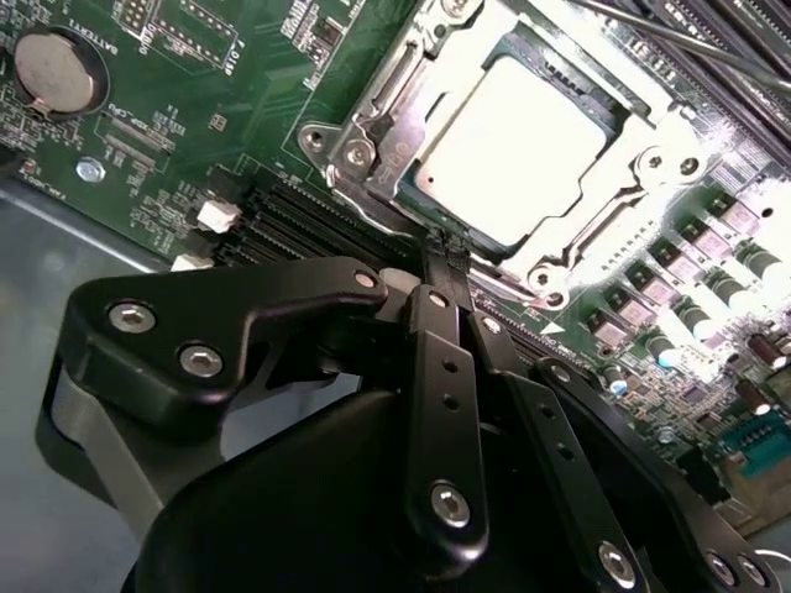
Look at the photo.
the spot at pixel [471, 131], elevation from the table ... 0 millimetres.
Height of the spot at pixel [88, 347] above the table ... 85 millimetres.
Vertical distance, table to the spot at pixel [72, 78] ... 0 millimetres.
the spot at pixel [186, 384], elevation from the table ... 86 millimetres.
